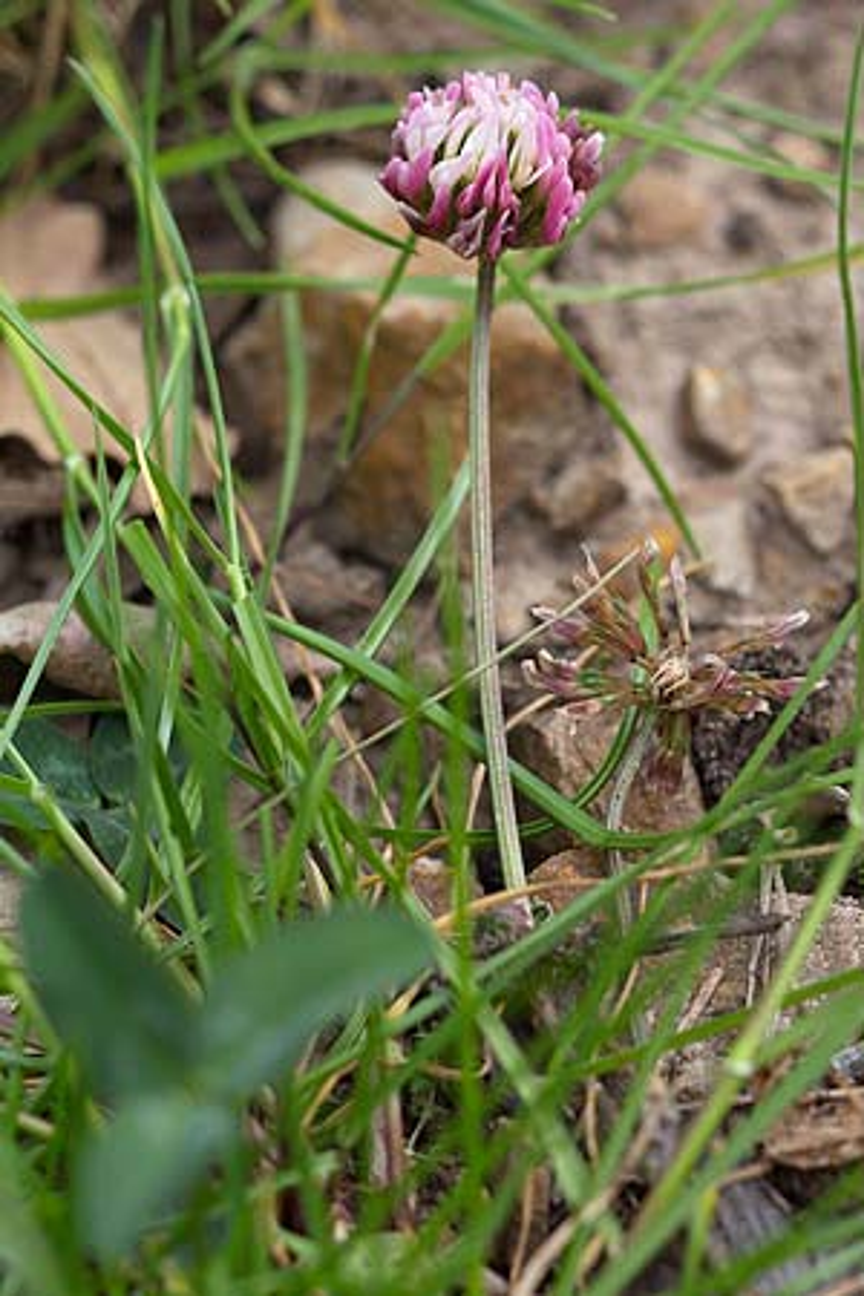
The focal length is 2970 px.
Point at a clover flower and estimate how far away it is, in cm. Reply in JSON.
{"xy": [655, 658], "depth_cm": 28.1}
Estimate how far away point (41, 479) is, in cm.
36.9
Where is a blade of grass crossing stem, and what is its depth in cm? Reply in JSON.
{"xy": [465, 738], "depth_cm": 28.4}
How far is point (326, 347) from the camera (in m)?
0.398
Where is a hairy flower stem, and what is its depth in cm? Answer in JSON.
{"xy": [488, 580], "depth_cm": 28.2}
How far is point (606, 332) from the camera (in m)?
0.409
